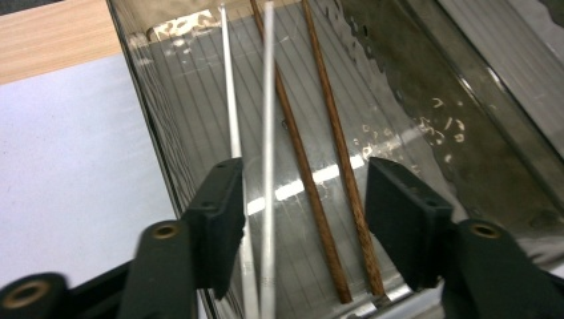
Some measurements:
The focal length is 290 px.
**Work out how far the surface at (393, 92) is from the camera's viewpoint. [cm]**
Roughly 21.5 centimeters.

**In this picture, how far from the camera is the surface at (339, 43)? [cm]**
Roughly 24.1 centimeters from the viewpoint.

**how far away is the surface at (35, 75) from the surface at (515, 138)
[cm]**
I get 32.8 centimeters.

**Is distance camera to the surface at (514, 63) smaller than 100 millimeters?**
No.

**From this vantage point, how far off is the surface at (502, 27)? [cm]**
Around 25.5 centimeters.

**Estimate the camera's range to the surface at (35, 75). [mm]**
Around 226 millimeters.

